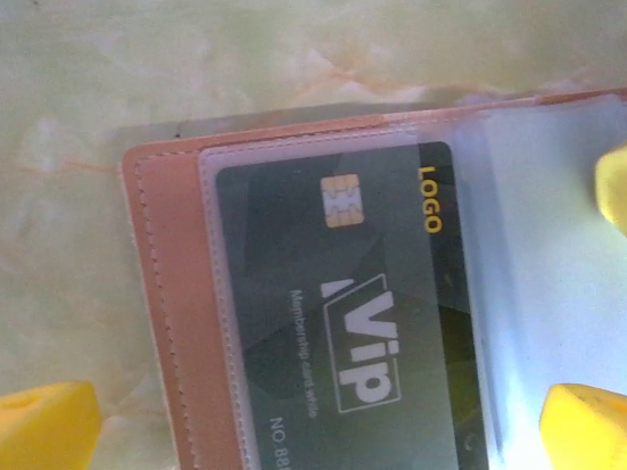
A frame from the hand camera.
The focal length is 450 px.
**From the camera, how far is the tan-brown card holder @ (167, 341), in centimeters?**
10 centimeters

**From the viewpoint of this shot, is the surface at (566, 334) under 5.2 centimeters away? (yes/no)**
no

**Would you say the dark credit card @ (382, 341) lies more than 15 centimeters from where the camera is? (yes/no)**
no

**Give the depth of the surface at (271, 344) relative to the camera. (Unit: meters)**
0.10 meters

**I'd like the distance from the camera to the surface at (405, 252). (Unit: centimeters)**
10 centimeters

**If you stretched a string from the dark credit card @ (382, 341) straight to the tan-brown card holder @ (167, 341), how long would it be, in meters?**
0.05 meters

